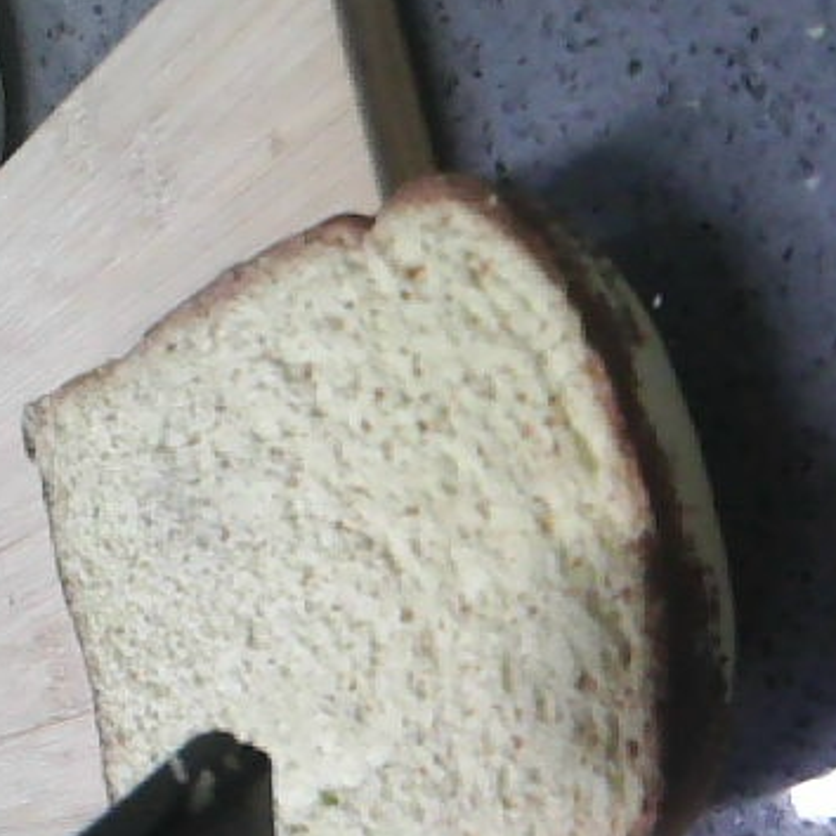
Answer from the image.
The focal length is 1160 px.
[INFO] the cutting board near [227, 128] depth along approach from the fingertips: 5.3 in.
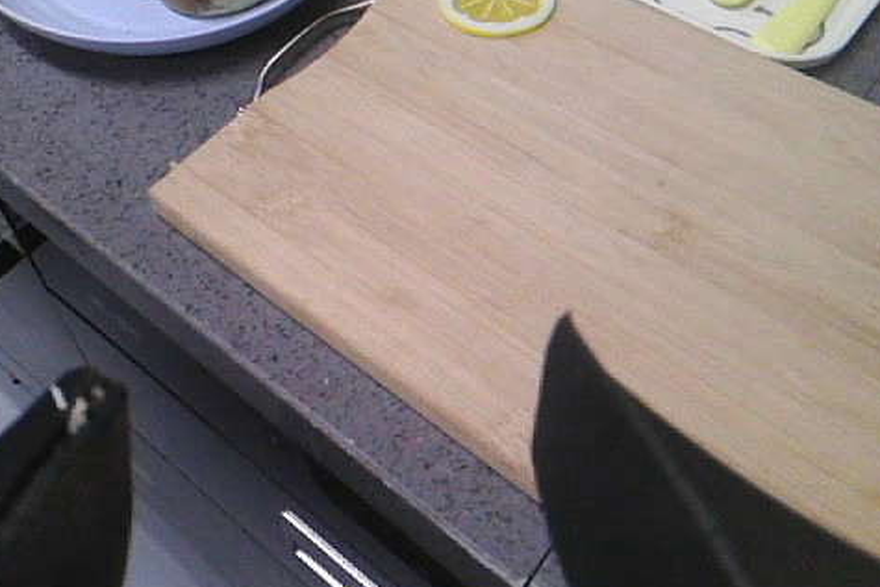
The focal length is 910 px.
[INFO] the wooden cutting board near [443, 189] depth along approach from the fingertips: 10.5 in.
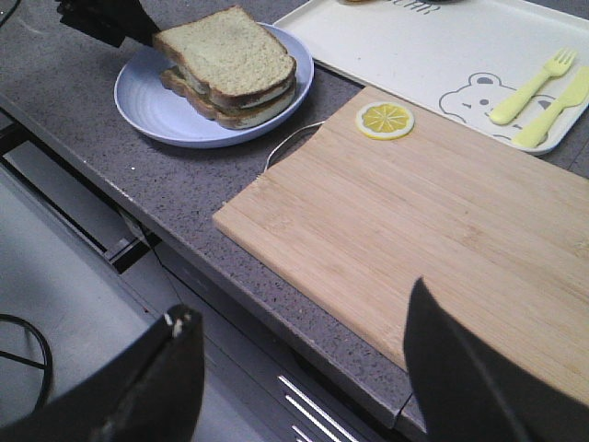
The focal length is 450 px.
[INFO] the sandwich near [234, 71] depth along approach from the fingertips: 15.6 in.
